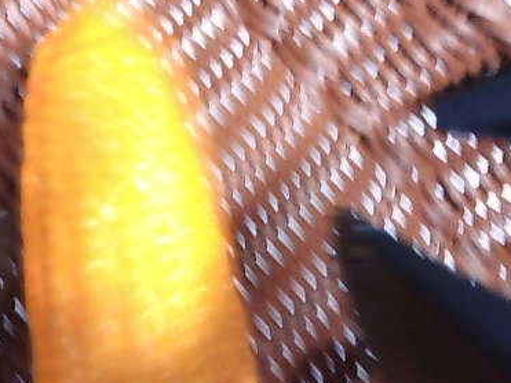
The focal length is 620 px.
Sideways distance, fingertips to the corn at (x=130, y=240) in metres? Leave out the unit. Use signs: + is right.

-0.009

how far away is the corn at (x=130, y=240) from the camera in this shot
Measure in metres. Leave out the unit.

0.128

